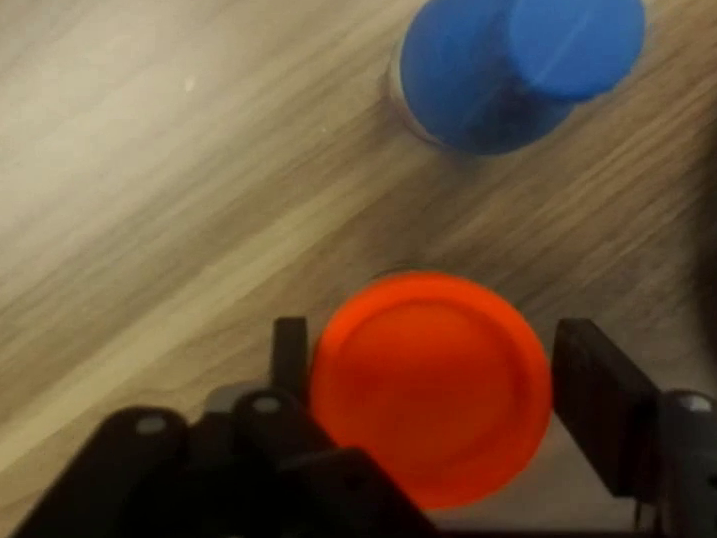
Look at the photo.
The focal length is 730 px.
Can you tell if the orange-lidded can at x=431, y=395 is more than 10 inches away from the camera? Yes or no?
No

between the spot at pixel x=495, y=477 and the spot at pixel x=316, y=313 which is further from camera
The spot at pixel x=316, y=313

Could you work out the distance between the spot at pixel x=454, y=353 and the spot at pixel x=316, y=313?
2.3 inches

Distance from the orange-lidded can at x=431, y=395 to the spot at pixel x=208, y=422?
2.1 inches

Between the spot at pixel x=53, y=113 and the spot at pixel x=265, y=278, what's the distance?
2.9 inches

